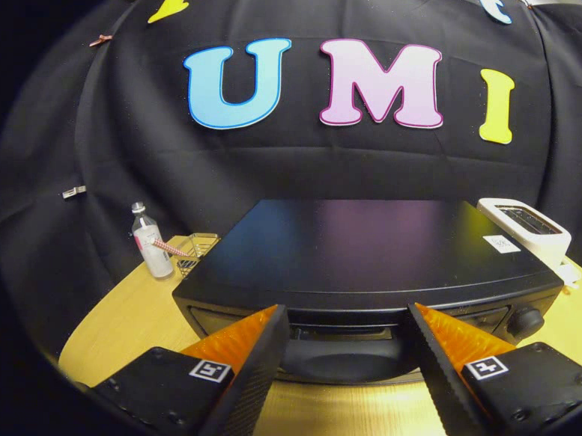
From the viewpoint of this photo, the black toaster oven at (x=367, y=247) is 208 millimetres away.
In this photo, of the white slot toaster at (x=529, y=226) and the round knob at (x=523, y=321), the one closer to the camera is the round knob.
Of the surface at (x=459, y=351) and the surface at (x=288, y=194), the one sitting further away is the surface at (x=288, y=194).
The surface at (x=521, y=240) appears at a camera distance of 241 millimetres.
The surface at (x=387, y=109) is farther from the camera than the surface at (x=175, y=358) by 501 millimetres.
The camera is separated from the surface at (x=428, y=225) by 235 millimetres.
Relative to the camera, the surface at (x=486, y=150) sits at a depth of 580 millimetres.
